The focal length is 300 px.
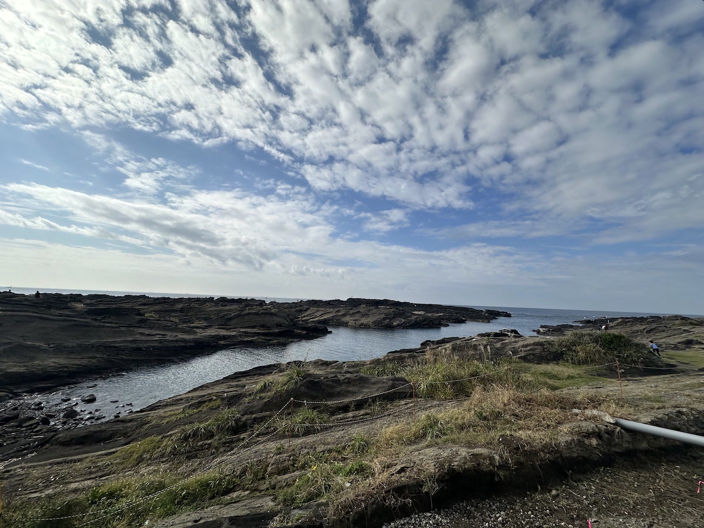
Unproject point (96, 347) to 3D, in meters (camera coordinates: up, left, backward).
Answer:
(-8.18, 25.01, -29.53)

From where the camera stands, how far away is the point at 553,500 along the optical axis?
5219mm

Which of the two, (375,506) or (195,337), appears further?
(195,337)

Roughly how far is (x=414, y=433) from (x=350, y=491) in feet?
10.4

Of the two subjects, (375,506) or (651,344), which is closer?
(375,506)

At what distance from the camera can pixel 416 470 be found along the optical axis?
561 cm

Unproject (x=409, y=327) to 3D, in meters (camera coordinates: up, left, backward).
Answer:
(-14.99, -13.47, -71.06)

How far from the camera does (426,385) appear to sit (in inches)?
512

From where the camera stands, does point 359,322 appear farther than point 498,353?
Yes

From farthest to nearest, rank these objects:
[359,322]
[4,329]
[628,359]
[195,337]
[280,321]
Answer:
[359,322] > [280,321] > [195,337] > [4,329] > [628,359]

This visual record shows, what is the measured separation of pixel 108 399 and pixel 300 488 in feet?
70.6

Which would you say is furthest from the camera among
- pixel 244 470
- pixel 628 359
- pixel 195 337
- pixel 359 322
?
pixel 359 322

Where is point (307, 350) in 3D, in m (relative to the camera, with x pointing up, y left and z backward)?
(-11.47, 5.95, -40.00)

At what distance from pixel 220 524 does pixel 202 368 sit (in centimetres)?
2842

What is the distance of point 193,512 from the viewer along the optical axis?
5.78 meters

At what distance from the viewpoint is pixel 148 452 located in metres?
10.6

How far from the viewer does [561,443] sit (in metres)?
6.22

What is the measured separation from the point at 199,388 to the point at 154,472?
12750mm

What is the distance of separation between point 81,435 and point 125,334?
25841 mm

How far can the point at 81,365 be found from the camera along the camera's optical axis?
84.6 ft

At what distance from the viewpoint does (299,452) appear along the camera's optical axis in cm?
821

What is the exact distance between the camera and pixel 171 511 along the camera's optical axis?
616 cm

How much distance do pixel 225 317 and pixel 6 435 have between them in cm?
4151
